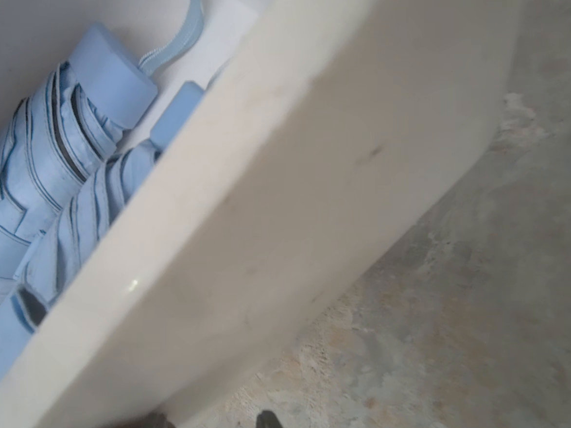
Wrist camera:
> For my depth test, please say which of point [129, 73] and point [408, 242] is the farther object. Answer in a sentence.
My answer is point [408, 242].
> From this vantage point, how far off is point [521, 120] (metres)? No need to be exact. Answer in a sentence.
The depth is 0.17m.
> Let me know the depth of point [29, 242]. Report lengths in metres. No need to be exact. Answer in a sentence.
Point [29, 242] sits about 0.13m away.
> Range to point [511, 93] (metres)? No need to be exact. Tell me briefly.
0.17m.
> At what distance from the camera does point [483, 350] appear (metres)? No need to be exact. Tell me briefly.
About 0.15m.
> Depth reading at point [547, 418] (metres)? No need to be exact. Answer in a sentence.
That's 0.14m.
